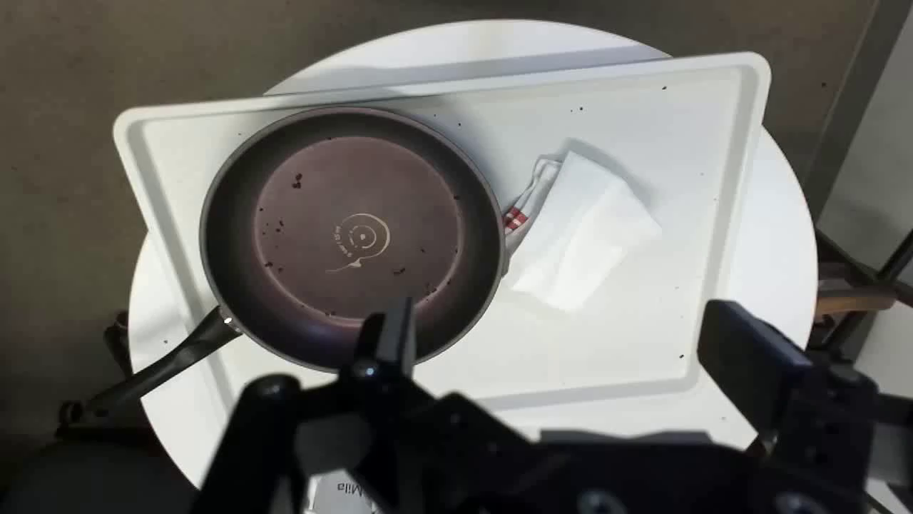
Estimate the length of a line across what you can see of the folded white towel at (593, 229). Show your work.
Physical size ≈ 18.3 cm
Endpoints: (551, 307), (622, 178)
Apparent size = √((622 − 551)² + (307 − 178)²) = 147 px
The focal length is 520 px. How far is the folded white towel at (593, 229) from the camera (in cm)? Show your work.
Depth = focal length × physical size ÷ apparent size = 520 × 18.3 ÷ 147 = 64.7 cm
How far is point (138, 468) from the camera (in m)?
1.139
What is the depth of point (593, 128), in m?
0.561
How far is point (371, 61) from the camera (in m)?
0.513
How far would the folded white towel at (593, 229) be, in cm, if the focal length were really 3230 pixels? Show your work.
Depth = focal length × physical size ÷ apparent size = 3230 × 18.3 ÷ 147 = 402.1 cm
